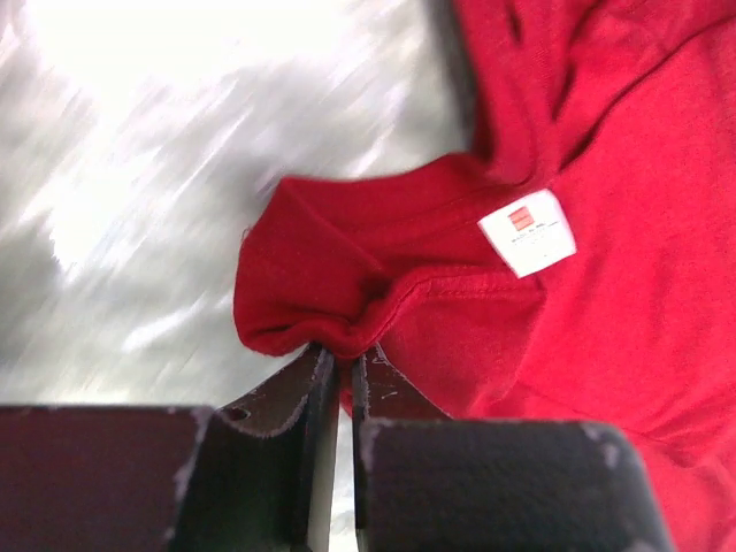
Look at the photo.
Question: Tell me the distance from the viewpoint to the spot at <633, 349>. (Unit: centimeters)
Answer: 20.8

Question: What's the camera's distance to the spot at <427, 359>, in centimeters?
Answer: 16.7

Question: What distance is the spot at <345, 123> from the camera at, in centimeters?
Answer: 14.0

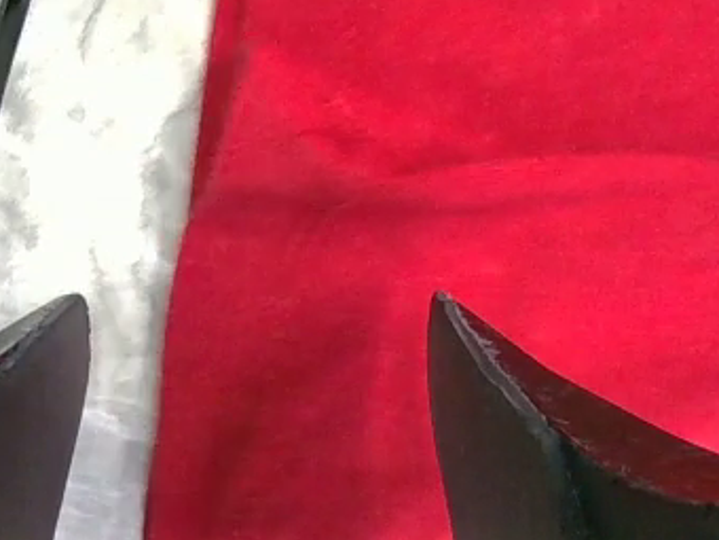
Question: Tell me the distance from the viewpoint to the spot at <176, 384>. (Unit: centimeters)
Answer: 17.1

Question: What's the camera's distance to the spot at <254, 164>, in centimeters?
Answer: 15.6

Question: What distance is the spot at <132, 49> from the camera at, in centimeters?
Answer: 15.0

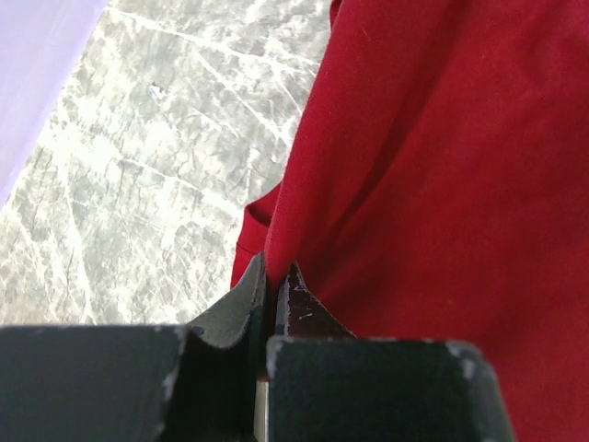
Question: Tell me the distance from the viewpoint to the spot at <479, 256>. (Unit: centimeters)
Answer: 18.1

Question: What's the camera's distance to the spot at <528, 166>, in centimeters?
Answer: 17.7

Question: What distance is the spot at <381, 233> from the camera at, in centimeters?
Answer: 19.1

